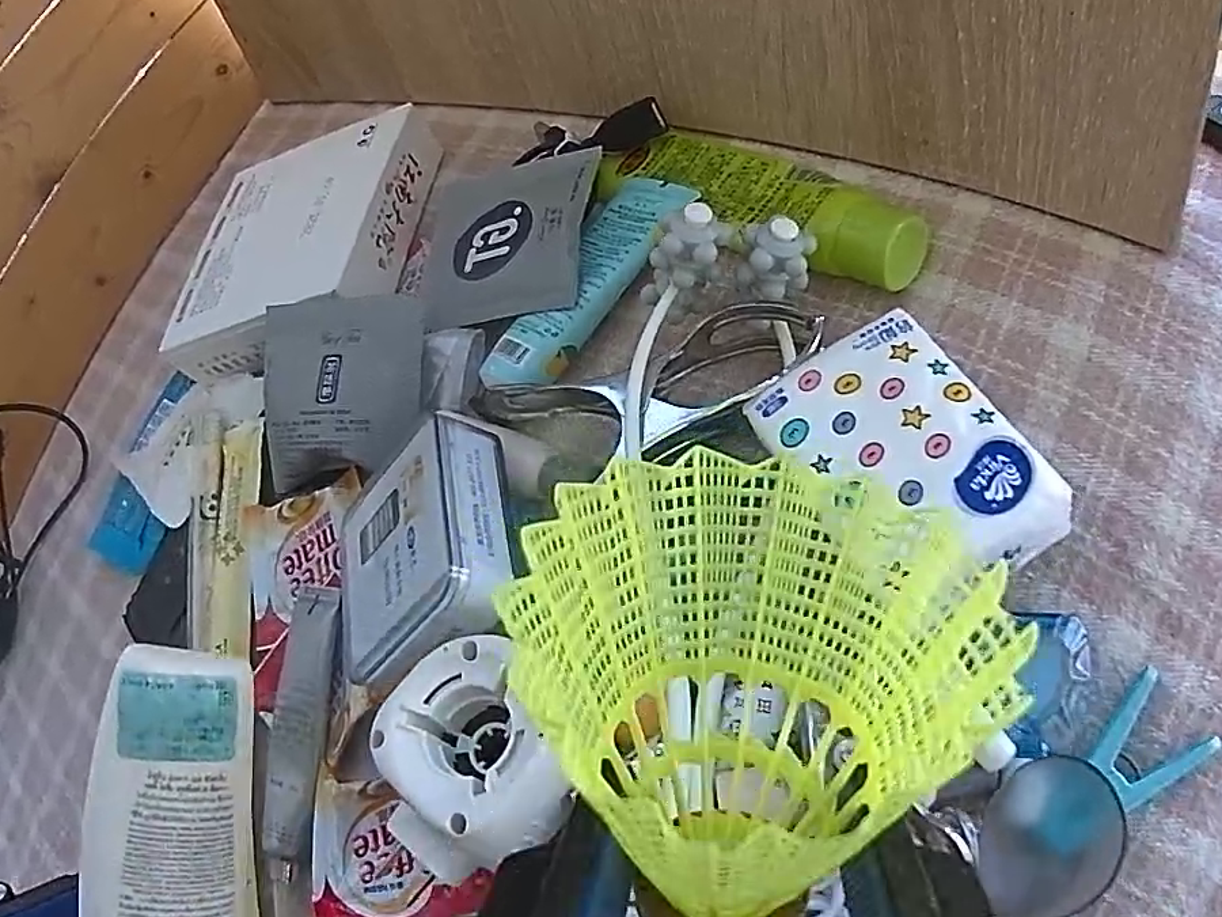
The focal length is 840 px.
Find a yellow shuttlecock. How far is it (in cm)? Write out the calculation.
Position in the image: (751, 662)
Opposite edges: (621, 460), (897, 817)
Size in the image = sqrt((897 - 621)^2 + (817 - 460)^2) = 451 px
Actual size ≈ 5.8 cm
Distance = focal length * actual size / size in the image = 840 * 5.8 / 451 = 10.8 cm
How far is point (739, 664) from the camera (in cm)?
11.9
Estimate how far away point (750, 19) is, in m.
0.249
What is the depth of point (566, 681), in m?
0.105
